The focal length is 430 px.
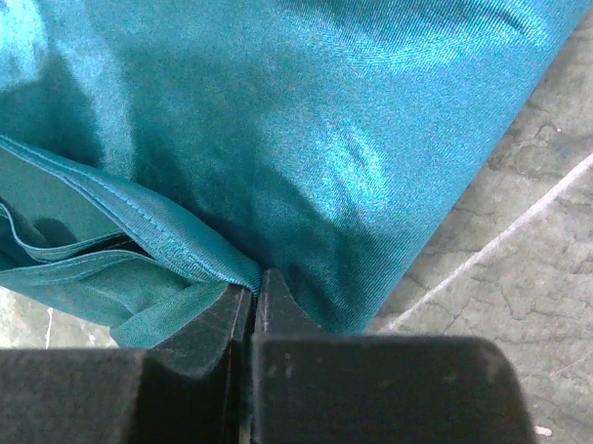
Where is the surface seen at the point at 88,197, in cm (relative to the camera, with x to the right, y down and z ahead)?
(-7.5, -0.9, 14.9)

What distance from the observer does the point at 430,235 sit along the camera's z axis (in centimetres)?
12.9

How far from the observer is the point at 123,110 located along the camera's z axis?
17.2 cm

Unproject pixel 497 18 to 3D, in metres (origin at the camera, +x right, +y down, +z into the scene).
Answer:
(0.051, -0.052, 0.109)

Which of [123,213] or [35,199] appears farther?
[35,199]

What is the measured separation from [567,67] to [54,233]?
0.20 meters

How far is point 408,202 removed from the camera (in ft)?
0.41

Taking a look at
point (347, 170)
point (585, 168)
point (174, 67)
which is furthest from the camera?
point (174, 67)

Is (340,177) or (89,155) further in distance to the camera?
(89,155)

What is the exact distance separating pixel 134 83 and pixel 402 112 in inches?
4.23

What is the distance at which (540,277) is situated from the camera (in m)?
0.12

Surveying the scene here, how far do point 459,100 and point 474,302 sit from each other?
5.8 cm

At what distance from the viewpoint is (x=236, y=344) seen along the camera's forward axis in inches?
3.18

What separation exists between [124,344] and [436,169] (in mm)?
139

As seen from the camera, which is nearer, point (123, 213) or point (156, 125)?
point (123, 213)

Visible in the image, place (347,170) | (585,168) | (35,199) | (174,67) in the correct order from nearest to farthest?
1. (585,168)
2. (347,170)
3. (174,67)
4. (35,199)

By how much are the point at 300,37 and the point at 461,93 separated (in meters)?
0.05

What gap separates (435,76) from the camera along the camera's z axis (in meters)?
0.12

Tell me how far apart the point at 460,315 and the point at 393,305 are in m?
0.02

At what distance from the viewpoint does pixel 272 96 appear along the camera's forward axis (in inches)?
5.53

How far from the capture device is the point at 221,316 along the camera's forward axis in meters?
0.10

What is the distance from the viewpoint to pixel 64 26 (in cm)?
17.8

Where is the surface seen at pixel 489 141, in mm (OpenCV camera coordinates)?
(52, -22, 116)
